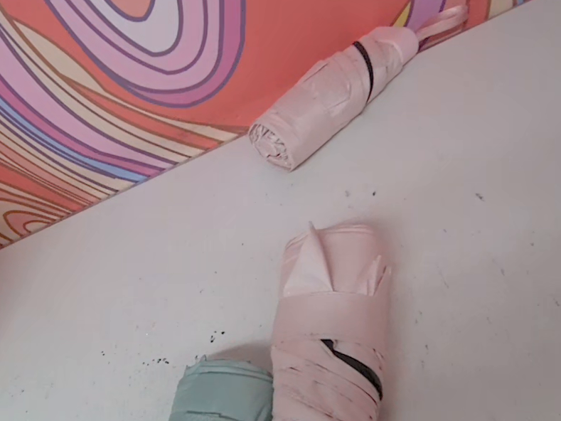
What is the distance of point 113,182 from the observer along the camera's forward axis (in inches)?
22.76

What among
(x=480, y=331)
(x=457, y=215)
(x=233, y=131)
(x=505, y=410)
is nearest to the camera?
(x=505, y=410)

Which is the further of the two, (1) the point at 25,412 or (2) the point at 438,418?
(1) the point at 25,412

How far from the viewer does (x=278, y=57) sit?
0.523 m

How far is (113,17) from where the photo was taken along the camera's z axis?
476mm

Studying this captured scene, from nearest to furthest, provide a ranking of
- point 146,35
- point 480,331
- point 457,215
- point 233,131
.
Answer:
point 480,331 → point 457,215 → point 146,35 → point 233,131

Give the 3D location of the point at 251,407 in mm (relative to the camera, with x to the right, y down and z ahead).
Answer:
(-18, 112, 280)

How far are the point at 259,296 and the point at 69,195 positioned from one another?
13.17 inches

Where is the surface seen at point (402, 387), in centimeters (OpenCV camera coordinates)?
(7.1, 10.0, 29.3)

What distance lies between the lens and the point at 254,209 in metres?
0.446

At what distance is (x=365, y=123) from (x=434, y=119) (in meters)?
0.057

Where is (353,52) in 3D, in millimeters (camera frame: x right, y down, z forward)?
(59, -128, 477)

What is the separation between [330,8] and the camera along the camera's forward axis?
506 mm

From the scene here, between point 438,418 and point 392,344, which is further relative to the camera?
point 392,344

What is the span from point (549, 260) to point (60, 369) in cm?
37.9

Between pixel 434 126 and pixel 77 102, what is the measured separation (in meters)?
0.358

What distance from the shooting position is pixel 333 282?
0.307 metres

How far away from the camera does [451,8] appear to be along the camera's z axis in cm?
52.3

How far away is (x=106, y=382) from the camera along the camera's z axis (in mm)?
368

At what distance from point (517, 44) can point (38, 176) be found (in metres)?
0.504

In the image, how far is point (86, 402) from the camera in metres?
0.359

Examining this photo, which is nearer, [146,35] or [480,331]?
[480,331]
